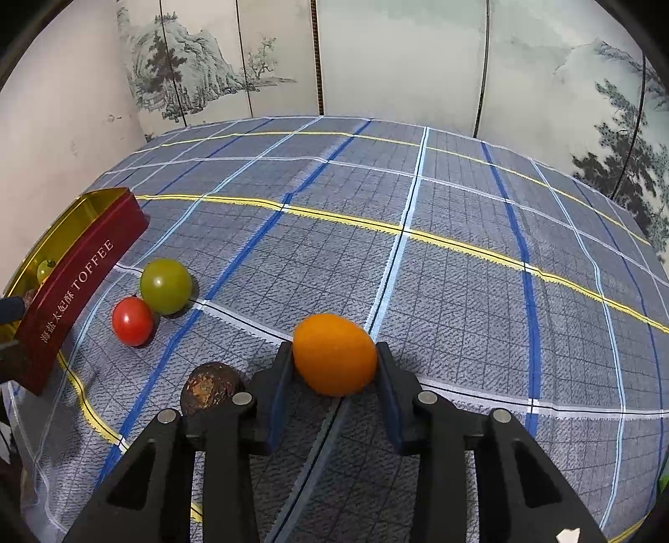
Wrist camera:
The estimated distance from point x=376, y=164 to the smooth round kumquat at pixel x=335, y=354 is 24.2 centimetres.
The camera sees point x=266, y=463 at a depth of 9.4 centimetres.
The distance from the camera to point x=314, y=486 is 8.7 centimetres.
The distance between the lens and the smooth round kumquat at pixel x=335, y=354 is 9.6 centimetres.
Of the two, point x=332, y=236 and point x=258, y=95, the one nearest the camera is point x=332, y=236.
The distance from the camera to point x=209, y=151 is 35.3 centimetres.
